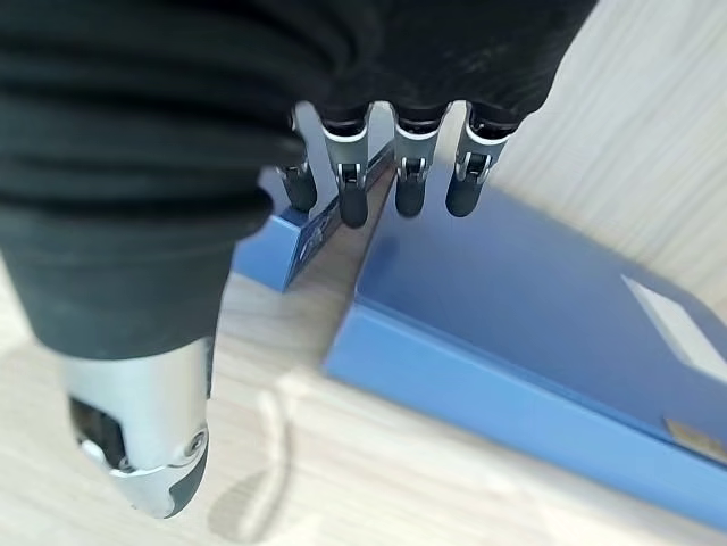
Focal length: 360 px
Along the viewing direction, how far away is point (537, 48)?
I'd estimate 68 mm.
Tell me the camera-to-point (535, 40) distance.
67 mm or so.
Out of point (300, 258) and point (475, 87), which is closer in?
That's point (475, 87).
